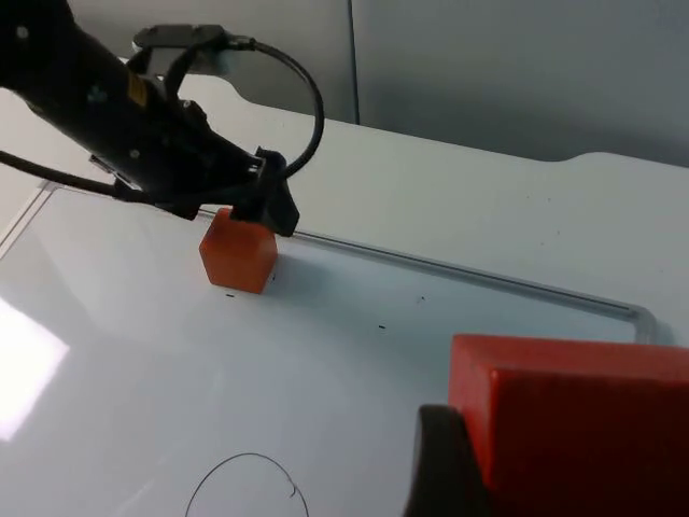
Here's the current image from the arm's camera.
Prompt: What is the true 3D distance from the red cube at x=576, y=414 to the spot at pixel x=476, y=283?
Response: 49.7 cm

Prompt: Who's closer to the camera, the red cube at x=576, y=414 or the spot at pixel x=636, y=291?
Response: the red cube at x=576, y=414

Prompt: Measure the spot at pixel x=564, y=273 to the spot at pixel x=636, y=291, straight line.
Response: 6.0 cm

